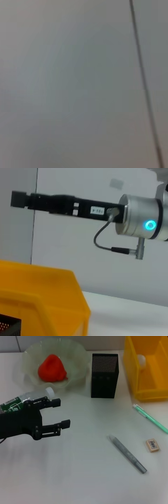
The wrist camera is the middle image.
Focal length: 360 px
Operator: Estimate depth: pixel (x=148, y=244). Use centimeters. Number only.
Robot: 84.0
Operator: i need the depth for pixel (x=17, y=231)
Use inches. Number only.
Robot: 32.0
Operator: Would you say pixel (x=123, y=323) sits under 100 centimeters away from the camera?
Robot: Yes
